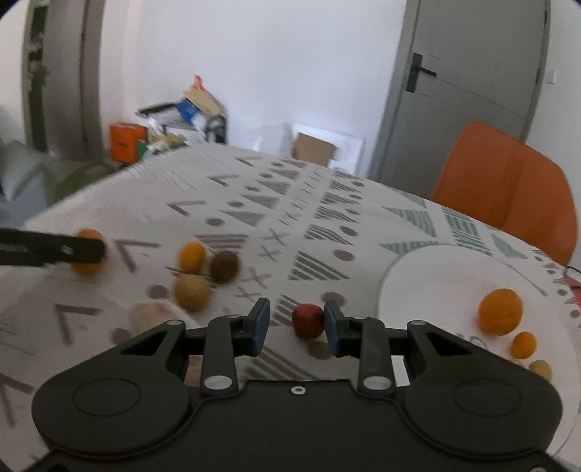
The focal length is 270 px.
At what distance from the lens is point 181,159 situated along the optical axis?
0.399 meters

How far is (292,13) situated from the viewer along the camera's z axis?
1.206m

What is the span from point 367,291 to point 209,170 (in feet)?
0.924

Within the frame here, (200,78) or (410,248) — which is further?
(200,78)

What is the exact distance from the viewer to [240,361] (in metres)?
0.155

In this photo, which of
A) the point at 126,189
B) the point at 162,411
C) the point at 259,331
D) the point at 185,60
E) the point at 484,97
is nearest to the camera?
the point at 162,411

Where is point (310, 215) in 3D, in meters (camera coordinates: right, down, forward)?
(0.013, -0.027, 0.297)

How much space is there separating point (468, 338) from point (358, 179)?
11.51 inches

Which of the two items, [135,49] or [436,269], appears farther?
[135,49]

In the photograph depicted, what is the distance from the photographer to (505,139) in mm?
517

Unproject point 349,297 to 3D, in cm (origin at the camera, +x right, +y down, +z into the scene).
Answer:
(4.1, 4.6, 21.1)

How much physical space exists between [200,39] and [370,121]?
1338 mm

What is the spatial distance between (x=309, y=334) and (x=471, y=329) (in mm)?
144

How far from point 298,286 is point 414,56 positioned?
1.531 m

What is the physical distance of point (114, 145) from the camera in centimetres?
196.5

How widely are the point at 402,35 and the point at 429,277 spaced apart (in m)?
1.524

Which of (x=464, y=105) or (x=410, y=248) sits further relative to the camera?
(x=464, y=105)

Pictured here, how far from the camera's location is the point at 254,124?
1678mm

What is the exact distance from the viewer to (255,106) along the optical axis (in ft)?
5.295

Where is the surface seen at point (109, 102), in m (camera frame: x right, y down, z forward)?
(-1.765, -1.284, 1.830)

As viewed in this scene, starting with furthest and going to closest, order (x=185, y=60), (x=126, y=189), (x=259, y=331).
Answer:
(x=185, y=60), (x=126, y=189), (x=259, y=331)

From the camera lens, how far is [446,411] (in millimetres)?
42

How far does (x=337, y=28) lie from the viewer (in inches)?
46.96
